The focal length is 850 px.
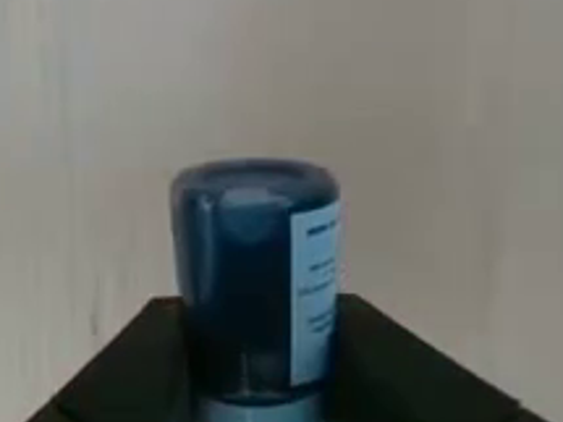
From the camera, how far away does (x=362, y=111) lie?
0.139 m

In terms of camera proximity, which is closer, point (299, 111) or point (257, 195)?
point (257, 195)

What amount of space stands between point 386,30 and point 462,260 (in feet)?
0.129

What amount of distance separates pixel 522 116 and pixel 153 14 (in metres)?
0.061

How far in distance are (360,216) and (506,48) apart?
3.4 centimetres

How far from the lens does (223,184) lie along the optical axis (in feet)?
0.290

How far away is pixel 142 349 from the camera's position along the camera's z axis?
8.6cm

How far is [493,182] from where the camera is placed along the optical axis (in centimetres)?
14.1

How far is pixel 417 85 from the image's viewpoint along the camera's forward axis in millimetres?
138

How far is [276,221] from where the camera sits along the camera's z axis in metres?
0.087

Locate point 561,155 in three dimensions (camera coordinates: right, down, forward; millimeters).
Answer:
(43, -9, 141)

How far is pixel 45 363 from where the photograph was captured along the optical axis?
146 millimetres

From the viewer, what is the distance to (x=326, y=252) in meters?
0.091

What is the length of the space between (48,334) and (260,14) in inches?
2.58

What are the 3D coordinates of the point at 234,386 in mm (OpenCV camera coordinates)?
(-5, 19, 92)

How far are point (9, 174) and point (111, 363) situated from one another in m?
0.068

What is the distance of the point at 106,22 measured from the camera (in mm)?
136

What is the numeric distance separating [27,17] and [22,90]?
0.012 meters

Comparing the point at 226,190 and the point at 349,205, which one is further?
the point at 349,205

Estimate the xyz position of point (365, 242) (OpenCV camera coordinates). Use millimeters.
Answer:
(13, 5, 143)
